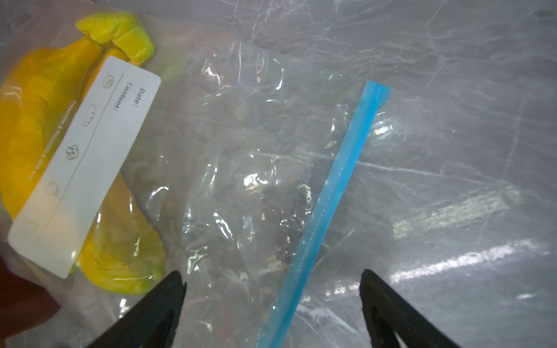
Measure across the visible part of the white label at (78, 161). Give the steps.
Real size ≈ 4.7 cm
Edges: (56, 150), (114, 179)
Size in the image = √((114 - 56)² + (179 - 150)²) = 65 px
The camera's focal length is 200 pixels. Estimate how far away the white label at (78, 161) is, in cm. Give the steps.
Distance = focal length · real size / size in the image = 200 · 4.7 / 65 = 14.5 cm
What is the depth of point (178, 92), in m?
0.178
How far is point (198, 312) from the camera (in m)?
0.167
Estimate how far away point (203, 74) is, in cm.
17.0
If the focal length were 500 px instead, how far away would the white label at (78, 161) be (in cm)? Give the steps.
Distance = focal length · real size / size in the image = 500 · 4.7 / 65 = 36.2 cm
